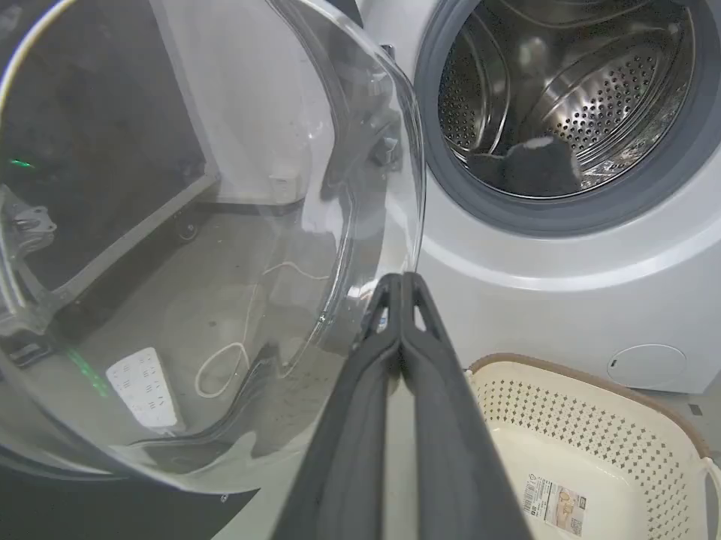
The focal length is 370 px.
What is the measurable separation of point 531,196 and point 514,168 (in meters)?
0.057

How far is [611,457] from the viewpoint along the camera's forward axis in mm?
497

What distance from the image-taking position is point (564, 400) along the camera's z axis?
51.1cm

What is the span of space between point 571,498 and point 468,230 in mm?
409

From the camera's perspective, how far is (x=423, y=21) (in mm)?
367

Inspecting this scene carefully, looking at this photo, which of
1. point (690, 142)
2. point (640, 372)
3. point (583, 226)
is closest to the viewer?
point (690, 142)

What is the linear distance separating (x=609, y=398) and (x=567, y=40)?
2.026 ft

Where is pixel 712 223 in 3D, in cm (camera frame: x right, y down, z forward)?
(42.4, -5.6, 38.4)

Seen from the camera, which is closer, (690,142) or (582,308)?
(690,142)

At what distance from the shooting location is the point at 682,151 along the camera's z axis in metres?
0.358

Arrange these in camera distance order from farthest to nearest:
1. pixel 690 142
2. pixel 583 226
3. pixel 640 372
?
pixel 640 372 > pixel 583 226 > pixel 690 142

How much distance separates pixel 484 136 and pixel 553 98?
15.3 cm

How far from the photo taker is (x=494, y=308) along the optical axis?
1.803 feet

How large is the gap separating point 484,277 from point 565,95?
436 millimetres

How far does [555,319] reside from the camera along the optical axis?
0.528 meters

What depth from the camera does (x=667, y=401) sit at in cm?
57.1

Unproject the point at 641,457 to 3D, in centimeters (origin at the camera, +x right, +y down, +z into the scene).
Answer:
(38.9, 26.4, 46.1)

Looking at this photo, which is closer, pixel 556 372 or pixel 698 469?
pixel 698 469

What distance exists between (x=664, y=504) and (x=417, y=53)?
627 millimetres

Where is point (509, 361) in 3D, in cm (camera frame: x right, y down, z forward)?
(21.8, 13.5, 52.0)

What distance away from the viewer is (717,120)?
32.4 cm

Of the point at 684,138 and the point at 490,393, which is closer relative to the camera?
the point at 684,138

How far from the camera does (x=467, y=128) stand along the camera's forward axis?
0.762m
